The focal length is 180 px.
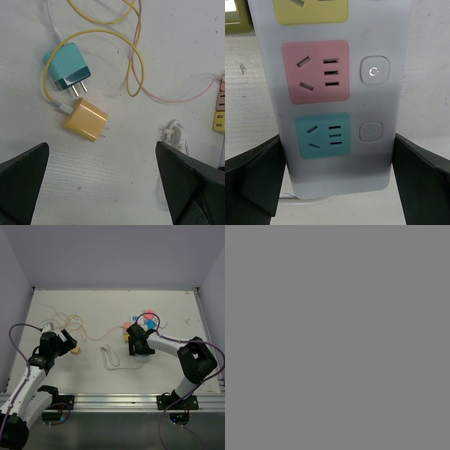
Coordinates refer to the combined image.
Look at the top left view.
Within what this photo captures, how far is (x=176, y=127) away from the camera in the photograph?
0.315 meters

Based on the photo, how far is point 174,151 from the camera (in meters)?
0.114

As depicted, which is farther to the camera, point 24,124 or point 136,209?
point 136,209

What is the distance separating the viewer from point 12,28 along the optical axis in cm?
20.7

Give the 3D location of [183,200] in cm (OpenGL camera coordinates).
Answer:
(3.7, -4.6, -9.3)

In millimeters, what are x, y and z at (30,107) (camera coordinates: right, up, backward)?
(-97, 6, -217)

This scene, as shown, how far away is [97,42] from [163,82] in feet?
0.430

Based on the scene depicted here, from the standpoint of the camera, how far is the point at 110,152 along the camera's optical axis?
26.8cm

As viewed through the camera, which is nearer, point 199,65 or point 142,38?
point 142,38

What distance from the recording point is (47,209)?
0.227 meters

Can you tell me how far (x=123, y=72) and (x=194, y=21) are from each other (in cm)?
19.4

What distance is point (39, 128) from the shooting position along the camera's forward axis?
8.74 inches

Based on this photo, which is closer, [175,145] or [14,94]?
[14,94]

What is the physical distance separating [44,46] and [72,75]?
2.08 inches

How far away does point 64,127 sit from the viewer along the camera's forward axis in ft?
0.733

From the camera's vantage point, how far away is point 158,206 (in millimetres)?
312

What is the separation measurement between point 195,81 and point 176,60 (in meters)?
0.060
